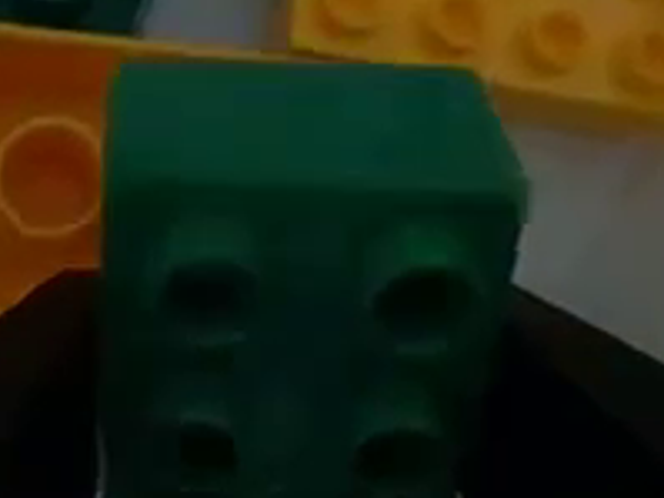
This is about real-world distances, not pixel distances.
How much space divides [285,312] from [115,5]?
8.1 cm

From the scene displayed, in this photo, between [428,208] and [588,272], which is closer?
[428,208]

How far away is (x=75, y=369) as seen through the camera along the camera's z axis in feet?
0.285

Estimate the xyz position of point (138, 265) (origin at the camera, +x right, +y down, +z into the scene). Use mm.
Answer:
(-15, 1, 82)

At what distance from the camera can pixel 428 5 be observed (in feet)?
0.525

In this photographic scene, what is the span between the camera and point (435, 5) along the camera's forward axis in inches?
6.26

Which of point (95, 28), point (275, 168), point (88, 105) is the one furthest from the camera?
point (95, 28)

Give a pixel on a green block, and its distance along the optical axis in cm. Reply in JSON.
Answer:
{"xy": [305, 386], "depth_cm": 9.0}

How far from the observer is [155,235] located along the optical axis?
8.1 centimetres

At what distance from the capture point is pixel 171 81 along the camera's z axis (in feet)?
0.294

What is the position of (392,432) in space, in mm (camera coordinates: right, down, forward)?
(4, 15, 92)

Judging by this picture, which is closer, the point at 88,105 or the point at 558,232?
the point at 88,105

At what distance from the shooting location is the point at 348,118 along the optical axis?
0.088m

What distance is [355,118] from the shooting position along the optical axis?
0.088 meters

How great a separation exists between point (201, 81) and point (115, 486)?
3.6 centimetres

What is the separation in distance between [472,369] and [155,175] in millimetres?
31

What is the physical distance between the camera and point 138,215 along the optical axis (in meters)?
0.080
